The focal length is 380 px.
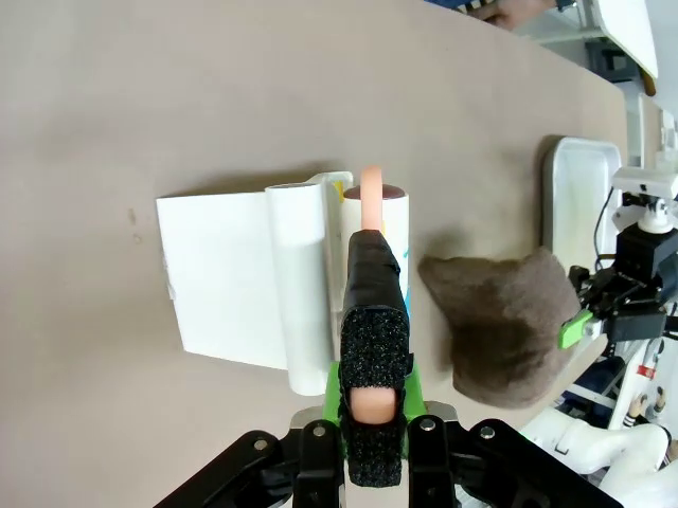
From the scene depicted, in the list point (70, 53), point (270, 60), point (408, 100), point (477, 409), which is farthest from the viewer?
point (477, 409)

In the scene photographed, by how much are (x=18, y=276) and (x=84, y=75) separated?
0.127 meters

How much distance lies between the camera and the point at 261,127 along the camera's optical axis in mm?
244

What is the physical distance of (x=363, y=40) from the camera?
270mm

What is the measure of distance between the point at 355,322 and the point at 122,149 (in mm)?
185

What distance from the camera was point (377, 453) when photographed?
0.351ft

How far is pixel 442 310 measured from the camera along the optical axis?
36.7 cm

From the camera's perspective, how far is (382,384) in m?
0.105

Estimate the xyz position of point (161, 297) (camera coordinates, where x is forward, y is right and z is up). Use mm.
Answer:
(229, -114, -24)

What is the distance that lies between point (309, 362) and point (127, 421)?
15.4cm

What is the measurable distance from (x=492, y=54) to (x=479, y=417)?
17.55 inches

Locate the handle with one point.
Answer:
[371, 197]

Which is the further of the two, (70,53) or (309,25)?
(309,25)

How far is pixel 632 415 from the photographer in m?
1.623

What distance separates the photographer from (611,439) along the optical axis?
2.016ft

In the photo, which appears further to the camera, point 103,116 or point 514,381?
point 514,381

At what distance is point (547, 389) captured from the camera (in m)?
0.309

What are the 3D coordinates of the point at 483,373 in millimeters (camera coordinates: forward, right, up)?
(337, 136, -107)
